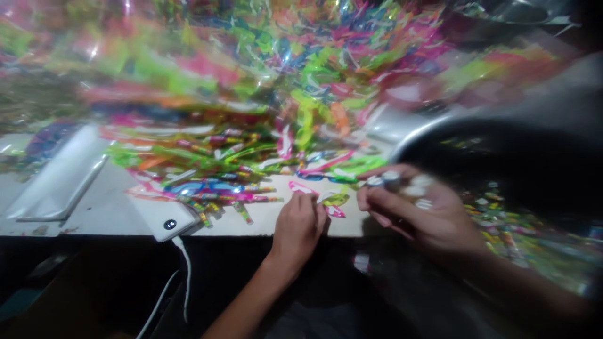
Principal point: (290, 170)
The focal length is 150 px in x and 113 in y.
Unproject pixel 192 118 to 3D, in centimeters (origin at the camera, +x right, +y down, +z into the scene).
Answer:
(-16.0, -11.2, 24.3)

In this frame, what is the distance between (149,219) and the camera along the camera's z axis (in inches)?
10.05

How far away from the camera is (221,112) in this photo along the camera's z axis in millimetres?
244

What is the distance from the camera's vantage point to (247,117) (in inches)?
10.79

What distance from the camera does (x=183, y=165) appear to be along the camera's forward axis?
0.835 feet

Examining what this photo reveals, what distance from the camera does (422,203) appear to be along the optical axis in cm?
13.8

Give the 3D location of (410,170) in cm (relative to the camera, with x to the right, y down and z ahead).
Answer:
(11.5, 0.0, 14.4)

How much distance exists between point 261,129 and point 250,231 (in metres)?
0.263

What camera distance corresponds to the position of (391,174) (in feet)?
0.463

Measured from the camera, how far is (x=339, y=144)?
1.113 feet

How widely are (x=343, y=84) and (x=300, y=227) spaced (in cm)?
52.6

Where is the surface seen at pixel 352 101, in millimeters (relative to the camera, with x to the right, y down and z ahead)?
(174, -263, 425)

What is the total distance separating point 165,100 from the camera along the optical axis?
215 mm

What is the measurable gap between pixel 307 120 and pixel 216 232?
13.40 inches

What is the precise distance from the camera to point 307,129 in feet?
1.011

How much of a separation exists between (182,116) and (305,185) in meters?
0.271

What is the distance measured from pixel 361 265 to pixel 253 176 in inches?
24.41
